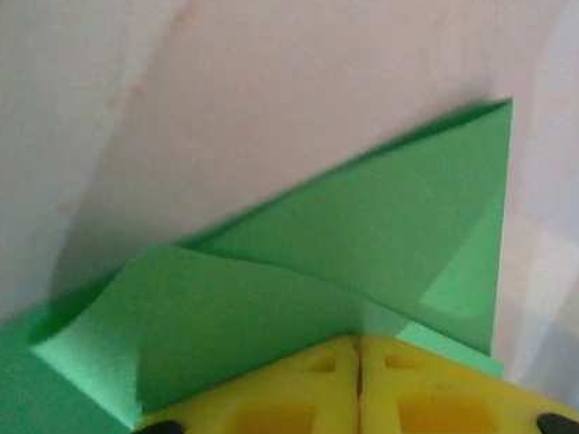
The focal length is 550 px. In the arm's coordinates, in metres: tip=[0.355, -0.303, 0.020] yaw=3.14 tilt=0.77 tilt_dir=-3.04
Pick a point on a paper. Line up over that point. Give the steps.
Paper: at (362, 228)
Spot straight below the gripper: (350, 356)
Gap right in the picture ≈ 0.000 m
Gap up in the picture ≈ 0.026 m
Picture right, in the arm's axes = (cos(yaw), sin(yaw)) = (cos(3.14), sin(3.14)) = (-1.000, 0.002)
Picture up, in the arm's axes = (-sin(yaw), cos(yaw)) = (-0.002, -1.000)
Move = gap right × picture right + gap up × picture up = 0.000 × (-1.000, 0.002) + 0.026 × (-0.002, -1.000) = (0.000, -0.026) m
Target = tip + move = (0.355, -0.303) + (0.000, -0.026) = (0.355, -0.329) m
Distance to move = √(0.000² + (-0.026)²) = 0.026 m
Lined up to begin with (within 0.02 m)? 0.026 ≥ 0.02, so no
